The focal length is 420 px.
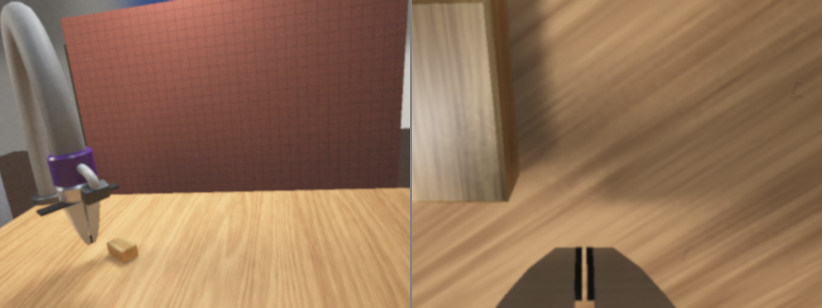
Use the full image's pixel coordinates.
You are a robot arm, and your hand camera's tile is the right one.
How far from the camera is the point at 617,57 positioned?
0.402 feet

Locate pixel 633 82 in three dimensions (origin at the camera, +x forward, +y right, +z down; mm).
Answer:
(125, 5, -21)

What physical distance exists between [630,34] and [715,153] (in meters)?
0.04

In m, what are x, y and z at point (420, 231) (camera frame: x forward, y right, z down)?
(0.136, -0.067, 0.026)

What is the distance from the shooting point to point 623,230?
141 mm

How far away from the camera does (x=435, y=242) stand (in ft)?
0.45

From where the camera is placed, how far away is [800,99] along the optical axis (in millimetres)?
130

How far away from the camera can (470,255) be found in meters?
0.14

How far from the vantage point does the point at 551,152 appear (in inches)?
5.12

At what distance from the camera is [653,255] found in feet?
0.47

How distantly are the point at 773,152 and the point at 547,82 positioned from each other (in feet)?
0.24

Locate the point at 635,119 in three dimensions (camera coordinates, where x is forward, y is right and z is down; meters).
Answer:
(0.129, 0.006, -0.011)

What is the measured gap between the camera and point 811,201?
142 millimetres

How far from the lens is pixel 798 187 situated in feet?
0.46
